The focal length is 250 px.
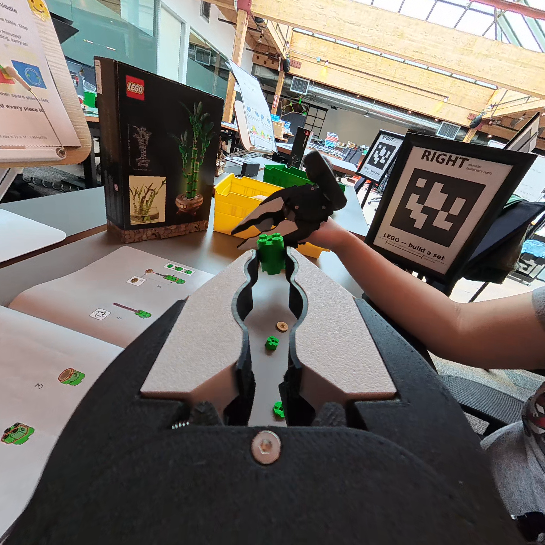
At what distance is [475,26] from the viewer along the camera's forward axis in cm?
498.8

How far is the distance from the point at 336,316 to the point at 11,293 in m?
0.389

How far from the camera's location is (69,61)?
63.12 inches

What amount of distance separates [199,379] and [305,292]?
50mm

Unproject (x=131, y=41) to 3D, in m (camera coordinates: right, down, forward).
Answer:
(-2.539, -4.147, 4.511)

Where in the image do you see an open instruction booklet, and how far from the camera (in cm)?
[105,297], 32.2 cm

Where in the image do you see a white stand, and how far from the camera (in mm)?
(8, 233), 380 mm

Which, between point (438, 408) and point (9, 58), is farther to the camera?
point (9, 58)

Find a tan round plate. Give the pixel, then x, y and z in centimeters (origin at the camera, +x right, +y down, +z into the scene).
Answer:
(281, 326), at (1.4, 8.0, 37.0)

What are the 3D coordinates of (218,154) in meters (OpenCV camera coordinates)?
(-0.219, -0.479, 1.017)

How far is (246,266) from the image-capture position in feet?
0.378

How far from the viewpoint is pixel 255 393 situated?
0.881 feet

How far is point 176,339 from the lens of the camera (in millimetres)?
79

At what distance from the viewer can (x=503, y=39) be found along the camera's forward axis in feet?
16.282

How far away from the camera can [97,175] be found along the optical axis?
7.657 ft

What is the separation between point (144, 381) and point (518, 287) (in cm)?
473.0

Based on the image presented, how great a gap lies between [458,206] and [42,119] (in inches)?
30.36

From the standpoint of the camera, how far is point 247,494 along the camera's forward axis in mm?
44

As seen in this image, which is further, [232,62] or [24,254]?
[232,62]

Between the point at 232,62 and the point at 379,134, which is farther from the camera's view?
the point at 379,134

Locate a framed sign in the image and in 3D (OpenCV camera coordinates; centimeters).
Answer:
(443, 207), at (40.8, -15.5, 59.6)

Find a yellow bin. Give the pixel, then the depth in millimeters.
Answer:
[243, 201], 549 millimeters

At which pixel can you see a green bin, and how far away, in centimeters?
(285, 173), 89.1 centimeters
